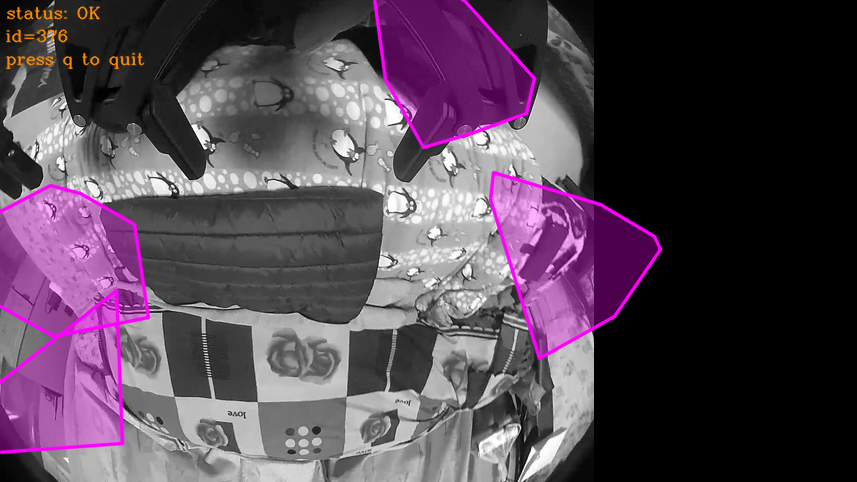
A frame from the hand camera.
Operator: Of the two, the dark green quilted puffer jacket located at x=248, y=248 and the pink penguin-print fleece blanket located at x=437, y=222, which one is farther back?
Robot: pink penguin-print fleece blanket
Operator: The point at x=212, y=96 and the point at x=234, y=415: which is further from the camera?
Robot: point at x=234, y=415
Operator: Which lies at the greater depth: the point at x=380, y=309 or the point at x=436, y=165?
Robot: point at x=380, y=309
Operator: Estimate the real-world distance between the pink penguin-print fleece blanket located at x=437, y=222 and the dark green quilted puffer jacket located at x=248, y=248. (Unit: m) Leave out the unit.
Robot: 0.310
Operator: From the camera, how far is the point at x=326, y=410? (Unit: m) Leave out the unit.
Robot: 0.537
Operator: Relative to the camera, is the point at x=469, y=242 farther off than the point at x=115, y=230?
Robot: Yes
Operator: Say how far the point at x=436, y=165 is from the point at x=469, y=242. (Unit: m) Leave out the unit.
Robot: 0.239
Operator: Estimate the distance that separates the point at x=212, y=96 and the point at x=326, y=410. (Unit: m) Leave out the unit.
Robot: 0.782
